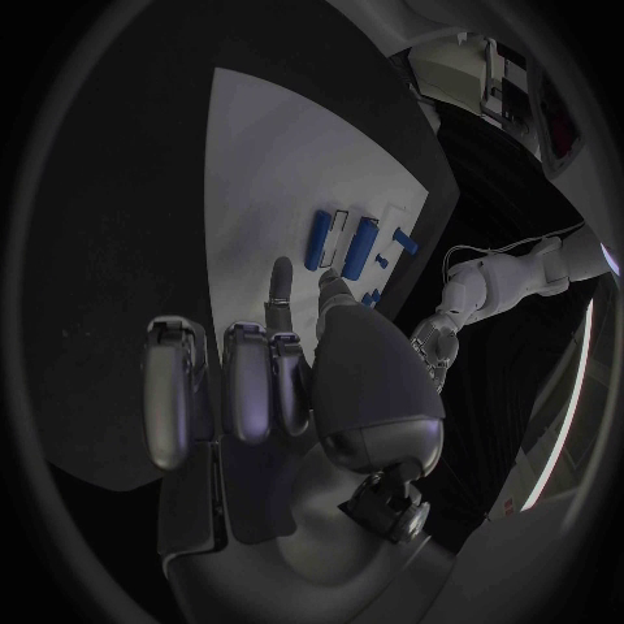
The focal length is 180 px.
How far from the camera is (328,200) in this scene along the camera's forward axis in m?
0.153

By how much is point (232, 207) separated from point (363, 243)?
13.6 cm

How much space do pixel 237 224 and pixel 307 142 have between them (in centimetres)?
7.3

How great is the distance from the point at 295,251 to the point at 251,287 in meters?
0.051

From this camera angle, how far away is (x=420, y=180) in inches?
9.17

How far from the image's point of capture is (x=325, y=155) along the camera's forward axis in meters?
0.124

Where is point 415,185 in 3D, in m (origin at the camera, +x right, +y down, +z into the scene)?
(0.181, -0.167, 0.229)

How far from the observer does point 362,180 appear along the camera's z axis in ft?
0.532

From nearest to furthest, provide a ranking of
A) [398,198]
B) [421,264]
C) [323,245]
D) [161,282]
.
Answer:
[161,282] → [323,245] → [398,198] → [421,264]

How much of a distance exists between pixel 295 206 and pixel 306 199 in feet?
0.035

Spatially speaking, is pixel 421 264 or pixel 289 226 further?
pixel 421 264

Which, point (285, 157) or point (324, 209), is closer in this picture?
point (285, 157)

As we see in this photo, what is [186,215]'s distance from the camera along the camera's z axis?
0.307ft

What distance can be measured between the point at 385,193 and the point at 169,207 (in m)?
0.231

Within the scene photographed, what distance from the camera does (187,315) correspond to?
0.444 ft

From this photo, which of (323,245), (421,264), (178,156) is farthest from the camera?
(421,264)

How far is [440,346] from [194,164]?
415 millimetres

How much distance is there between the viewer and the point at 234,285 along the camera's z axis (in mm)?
143

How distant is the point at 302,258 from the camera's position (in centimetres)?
17.6

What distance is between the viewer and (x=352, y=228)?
0.179 metres

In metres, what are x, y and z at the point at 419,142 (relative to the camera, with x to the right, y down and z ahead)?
(0.166, -0.198, 0.179)

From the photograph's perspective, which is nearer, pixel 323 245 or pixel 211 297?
pixel 211 297

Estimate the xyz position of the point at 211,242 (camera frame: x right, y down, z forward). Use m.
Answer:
(-0.068, -0.039, 0.111)
